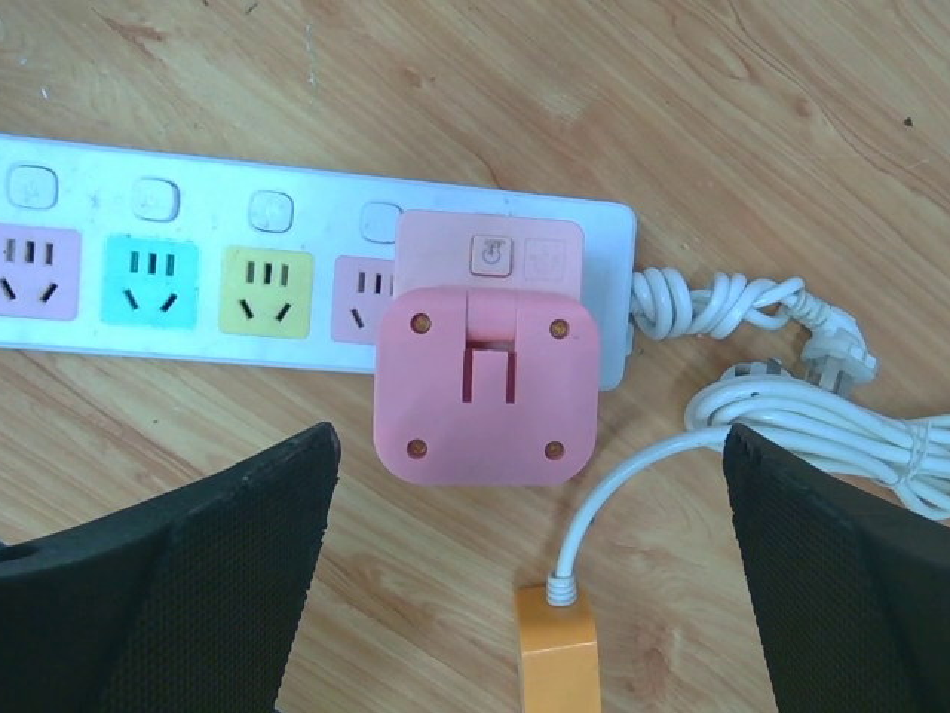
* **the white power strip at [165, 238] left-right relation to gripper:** left
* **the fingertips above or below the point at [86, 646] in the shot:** above
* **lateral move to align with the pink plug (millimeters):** left 13
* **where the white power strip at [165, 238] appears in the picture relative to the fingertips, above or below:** above
